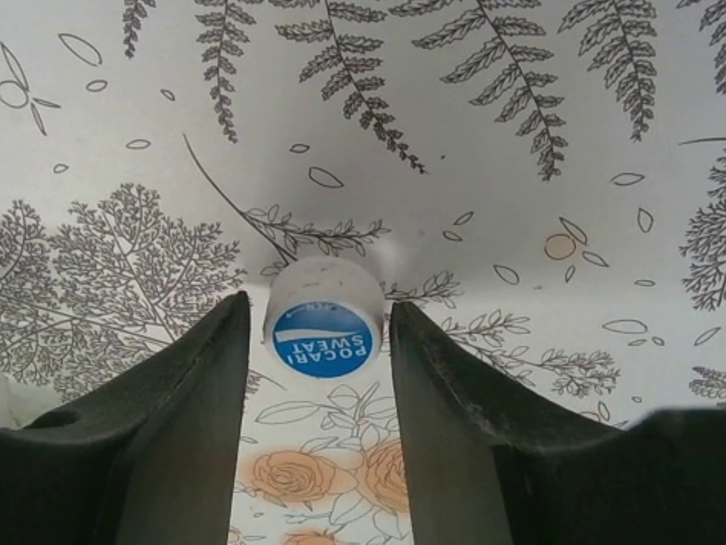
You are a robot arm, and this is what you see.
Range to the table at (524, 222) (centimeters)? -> 14.4 centimeters.
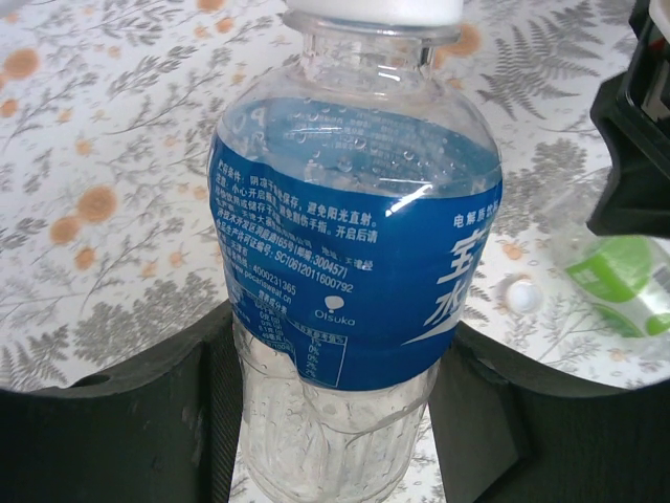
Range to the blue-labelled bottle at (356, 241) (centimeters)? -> 7.1 centimeters.
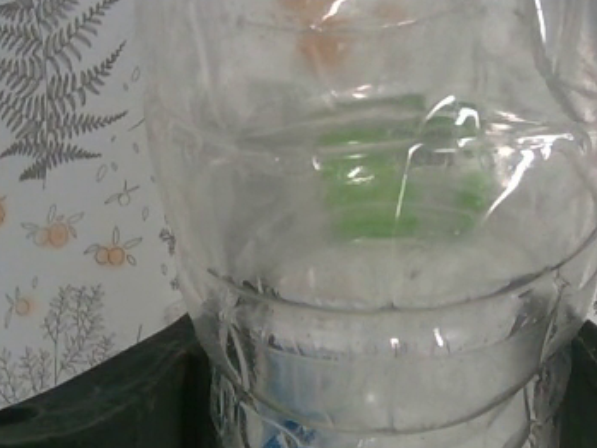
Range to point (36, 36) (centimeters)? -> 41.5 centimeters.
